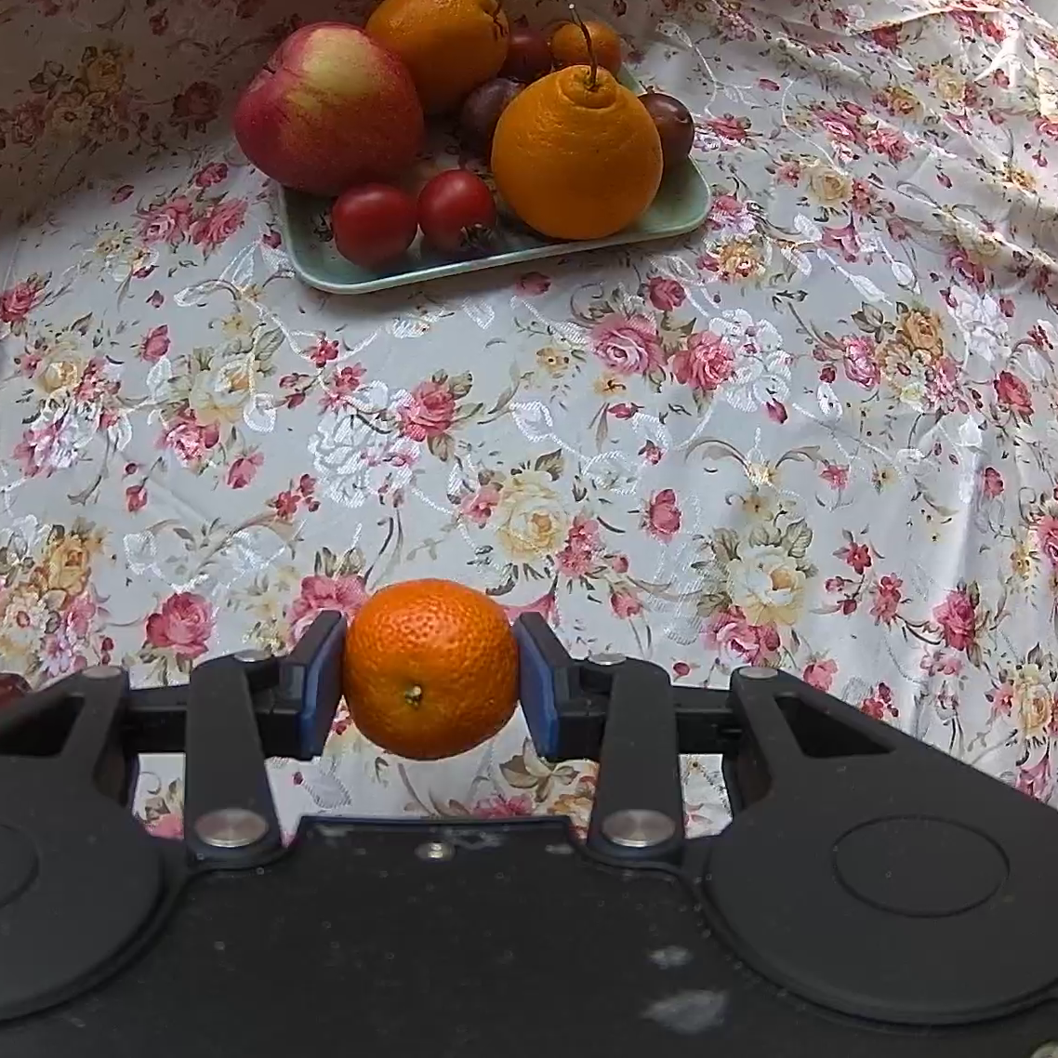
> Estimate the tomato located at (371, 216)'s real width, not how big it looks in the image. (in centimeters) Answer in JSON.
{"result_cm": 3.2}
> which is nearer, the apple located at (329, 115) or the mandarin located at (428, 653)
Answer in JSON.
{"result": "mandarin"}
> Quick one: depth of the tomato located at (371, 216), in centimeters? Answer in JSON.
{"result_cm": 24.9}
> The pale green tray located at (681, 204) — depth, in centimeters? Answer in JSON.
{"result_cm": 27.4}
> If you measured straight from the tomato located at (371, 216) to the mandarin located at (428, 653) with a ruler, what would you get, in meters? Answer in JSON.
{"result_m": 0.184}
